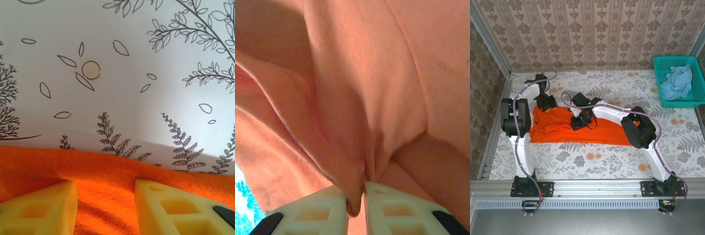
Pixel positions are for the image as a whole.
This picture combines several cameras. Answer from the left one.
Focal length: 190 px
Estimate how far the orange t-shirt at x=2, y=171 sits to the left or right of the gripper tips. Left by 4.3 centimeters.
